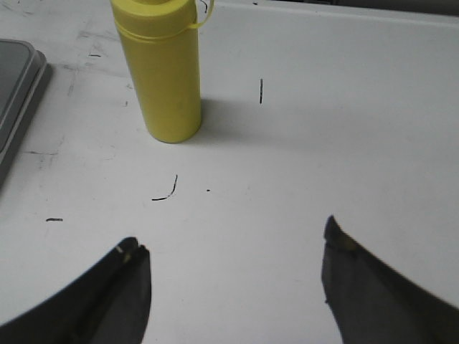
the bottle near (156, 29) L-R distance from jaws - left 54 millimetres
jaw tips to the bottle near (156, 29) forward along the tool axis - 169 millimetres
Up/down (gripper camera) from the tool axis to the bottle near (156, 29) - up
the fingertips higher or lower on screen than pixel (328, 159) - lower
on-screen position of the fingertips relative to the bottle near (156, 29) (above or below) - below
